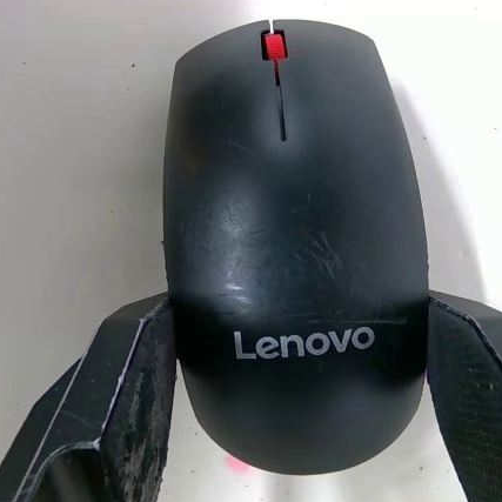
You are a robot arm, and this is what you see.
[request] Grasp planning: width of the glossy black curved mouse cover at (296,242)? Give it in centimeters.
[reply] approx. 5.3 cm
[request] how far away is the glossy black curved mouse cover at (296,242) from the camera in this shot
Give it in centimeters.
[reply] approx. 8.6 cm
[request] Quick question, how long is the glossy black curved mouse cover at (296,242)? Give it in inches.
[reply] approx. 3.9 in
